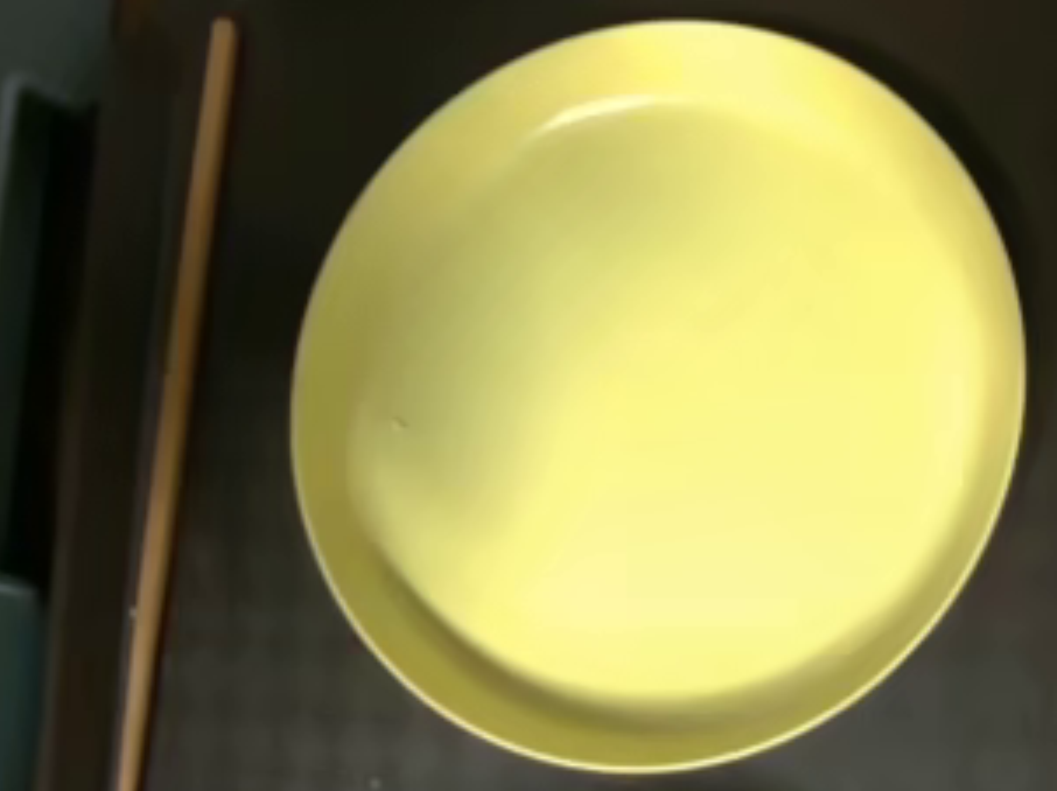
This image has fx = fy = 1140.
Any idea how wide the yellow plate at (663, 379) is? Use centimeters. 18.7 cm
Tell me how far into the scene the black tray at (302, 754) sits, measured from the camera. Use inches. 12.4 in
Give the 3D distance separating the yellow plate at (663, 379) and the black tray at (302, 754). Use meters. 0.143 m
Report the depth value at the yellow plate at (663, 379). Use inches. 11.5 in
